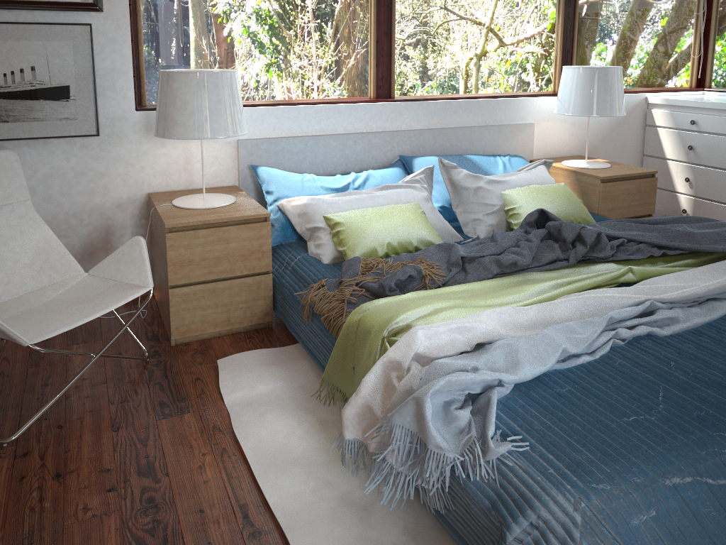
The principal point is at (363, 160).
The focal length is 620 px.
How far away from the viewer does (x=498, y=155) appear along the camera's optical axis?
3.66 meters

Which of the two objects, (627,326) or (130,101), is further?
(130,101)

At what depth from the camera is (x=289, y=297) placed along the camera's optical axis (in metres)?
2.51

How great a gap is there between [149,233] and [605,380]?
2.18 meters

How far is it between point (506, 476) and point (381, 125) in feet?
7.53

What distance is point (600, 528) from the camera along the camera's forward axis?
120 cm

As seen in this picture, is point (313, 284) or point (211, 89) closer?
point (313, 284)

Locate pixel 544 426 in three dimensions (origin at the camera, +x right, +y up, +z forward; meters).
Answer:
(0.43, -0.63, 1.47)

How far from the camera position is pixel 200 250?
2492mm

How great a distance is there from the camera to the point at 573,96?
11.6 feet

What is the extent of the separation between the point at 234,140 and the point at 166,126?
58cm

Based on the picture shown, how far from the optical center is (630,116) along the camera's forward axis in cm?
426

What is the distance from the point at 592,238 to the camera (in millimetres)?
2362

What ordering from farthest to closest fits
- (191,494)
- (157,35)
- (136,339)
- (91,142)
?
(157,35)
(91,142)
(136,339)
(191,494)

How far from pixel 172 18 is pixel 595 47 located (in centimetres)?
278

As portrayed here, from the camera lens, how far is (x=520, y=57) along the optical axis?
13.0ft

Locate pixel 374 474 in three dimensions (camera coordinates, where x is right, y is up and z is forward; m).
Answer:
(0.03, -0.81, 1.60)

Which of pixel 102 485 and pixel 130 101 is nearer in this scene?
pixel 102 485

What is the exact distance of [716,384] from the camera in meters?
1.66

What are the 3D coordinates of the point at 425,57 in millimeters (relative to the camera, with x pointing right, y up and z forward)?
(372, 611, 3671)

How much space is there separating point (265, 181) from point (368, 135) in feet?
2.22

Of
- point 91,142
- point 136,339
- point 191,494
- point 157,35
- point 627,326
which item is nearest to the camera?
point 191,494

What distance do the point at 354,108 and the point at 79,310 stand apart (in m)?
1.75
